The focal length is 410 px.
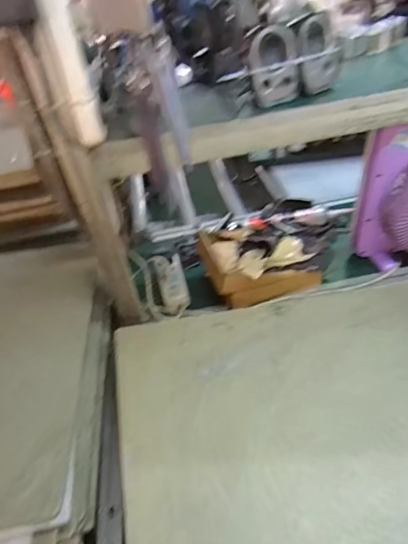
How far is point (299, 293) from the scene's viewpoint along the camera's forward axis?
0.870 m

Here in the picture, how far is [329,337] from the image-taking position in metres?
0.758

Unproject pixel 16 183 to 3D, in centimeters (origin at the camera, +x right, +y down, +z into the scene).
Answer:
(-47.0, -22.1, 102.4)

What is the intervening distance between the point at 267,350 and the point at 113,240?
1.112ft

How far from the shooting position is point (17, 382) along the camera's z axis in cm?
66.4

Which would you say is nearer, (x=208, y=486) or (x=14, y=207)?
(x=208, y=486)

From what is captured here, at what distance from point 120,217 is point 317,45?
0.581 metres

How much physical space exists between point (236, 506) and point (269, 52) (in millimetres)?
661

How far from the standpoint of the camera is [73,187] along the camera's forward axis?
2.114 feet

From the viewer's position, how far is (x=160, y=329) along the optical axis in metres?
0.800

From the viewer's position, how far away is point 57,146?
59.8 centimetres

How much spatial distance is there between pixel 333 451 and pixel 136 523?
0.947 feet

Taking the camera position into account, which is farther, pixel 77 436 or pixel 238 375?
pixel 238 375

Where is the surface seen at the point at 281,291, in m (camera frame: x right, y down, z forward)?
(0.166, 0.041, 0.875)

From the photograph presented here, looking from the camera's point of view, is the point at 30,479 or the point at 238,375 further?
the point at 238,375

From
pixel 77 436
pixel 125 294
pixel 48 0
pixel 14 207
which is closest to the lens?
pixel 48 0

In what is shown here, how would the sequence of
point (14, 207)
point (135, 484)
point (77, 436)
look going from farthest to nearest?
point (14, 207)
point (77, 436)
point (135, 484)

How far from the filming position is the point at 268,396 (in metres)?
0.652

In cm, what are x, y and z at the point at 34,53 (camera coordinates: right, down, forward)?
(-21.3, -27.4, 51.3)

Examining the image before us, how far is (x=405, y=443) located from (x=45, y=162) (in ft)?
2.210

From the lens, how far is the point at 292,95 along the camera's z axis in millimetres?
672

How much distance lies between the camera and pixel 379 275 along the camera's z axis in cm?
90.2

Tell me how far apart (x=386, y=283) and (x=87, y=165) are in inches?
25.61
